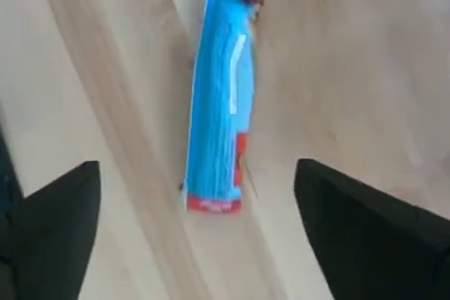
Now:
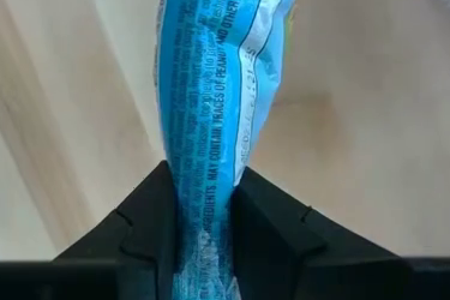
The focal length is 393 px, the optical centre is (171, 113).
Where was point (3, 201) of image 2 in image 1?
[53, 81]
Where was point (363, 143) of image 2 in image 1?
[357, 13]
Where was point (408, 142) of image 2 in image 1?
[395, 10]
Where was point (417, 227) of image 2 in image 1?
[405, 82]
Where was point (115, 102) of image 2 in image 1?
out of view
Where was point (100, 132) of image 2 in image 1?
[139, 16]
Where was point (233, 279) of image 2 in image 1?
moved
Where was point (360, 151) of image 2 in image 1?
[355, 20]
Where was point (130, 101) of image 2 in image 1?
out of view
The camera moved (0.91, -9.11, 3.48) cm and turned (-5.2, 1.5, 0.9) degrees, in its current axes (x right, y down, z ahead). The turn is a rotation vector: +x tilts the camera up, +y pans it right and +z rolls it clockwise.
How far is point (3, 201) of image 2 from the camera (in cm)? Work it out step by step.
In image 1: (53, 81)
Lens distortion: small
Without the rotation = (53, 81) rotated by (5.2, -1.5, -0.9) degrees = (39, 46)
Shift in y = 46 - 201 = -155 px
Pixels from centre = 46 - 113 = -67 px
Depth = (focal length × move down - pixels from centre × move ahead) / shift = (393 × (-9.11) - (-67) × 3.48) / (-155) = (-3580.23 - (-233.16)) / (-155) = -3347.07 / (-155) = 21.6 cm
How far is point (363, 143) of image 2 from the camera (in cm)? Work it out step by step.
In image 1: (357, 13)
Lens distortion: small
Without the rotation = (357, 13) rotated by (5.2, -1.5, -0.9) degrees = (348, -27)
Shift in y = -27 - 143 = -170 px
Pixels from centre = -27 - 113 = -140 px
Depth = (focal length × move down - pixels from centre × move ahead) / shift = (393 × (-9.11) - (-140) × 3.48) / (-170) = (-3580.23 - (-487.2)) / (-170) = -3093.03 / (-170) = 18.2 cm
